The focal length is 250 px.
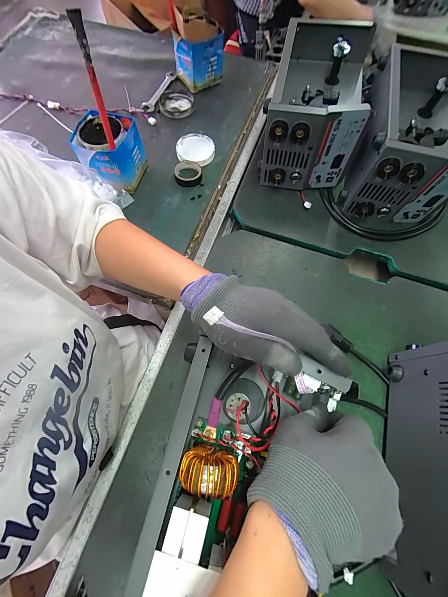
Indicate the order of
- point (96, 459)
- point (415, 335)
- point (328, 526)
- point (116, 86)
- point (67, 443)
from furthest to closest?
point (116, 86)
point (415, 335)
point (96, 459)
point (67, 443)
point (328, 526)

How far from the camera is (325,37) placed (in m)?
0.51

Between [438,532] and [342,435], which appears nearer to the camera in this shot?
[342,435]

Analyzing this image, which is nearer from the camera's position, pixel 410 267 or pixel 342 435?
pixel 342 435

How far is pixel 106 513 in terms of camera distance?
34.5 cm

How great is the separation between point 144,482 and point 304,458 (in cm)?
27.7

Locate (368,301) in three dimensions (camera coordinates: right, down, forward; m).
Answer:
(0.262, 0.005, 0.455)

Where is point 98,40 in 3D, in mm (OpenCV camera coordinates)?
(-343, -705, 689)

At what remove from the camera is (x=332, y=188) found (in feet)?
1.77

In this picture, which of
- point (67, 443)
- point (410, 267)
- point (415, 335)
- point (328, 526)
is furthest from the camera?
point (410, 267)

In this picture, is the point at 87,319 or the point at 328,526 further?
the point at 87,319

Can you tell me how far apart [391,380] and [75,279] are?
0.48 metres

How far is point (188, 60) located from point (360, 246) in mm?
579

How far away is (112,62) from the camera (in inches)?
26.14

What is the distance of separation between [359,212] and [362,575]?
1.841 ft

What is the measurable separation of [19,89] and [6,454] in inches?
35.20

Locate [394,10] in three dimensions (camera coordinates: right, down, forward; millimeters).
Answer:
(580, -979, 855)

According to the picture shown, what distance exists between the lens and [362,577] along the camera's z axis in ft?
1.05

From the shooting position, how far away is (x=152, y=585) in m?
0.20

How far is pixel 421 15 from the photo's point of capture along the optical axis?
86.0 centimetres

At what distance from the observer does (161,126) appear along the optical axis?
23.90 inches

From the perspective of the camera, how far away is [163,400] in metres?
0.39

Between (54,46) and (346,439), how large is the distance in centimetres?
109.7
